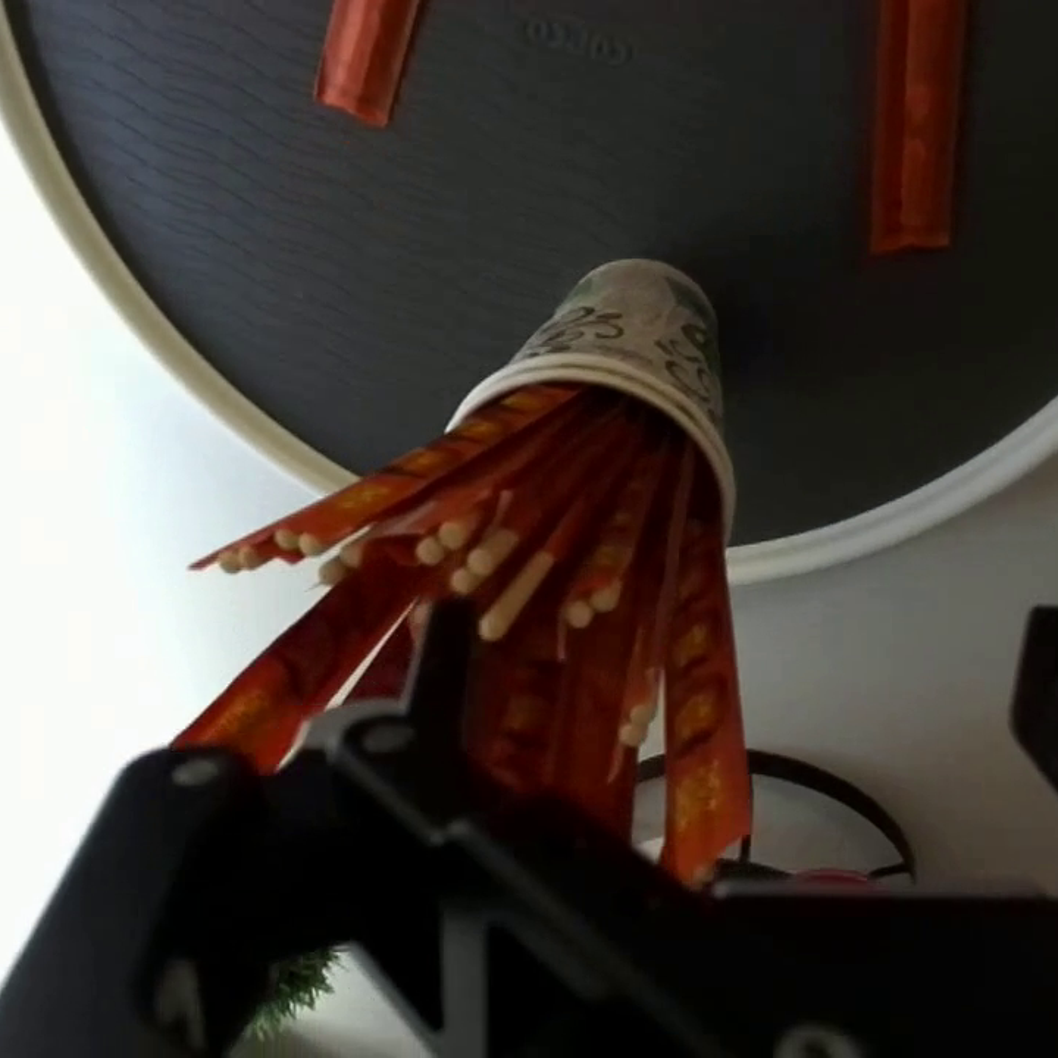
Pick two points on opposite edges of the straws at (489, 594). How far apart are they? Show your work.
True size ≈ 10.7 cm
Opposite edges: (254, 533), (731, 658)
Size in the image = sqrt((731 - 254)^2 + (658 - 533)^2) = 493 px
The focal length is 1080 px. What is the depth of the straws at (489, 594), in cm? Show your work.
Depth = focal length * true size / size in the image = 1080 * 10.7 / 493 = 23.4 cm
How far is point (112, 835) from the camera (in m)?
0.100
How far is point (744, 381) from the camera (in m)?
0.414
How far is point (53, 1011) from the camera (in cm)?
7.9
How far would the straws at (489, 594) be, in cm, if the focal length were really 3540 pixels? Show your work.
Depth = focal length * true size / size in the image = 3540 * 10.7 / 493 = 76.8 cm
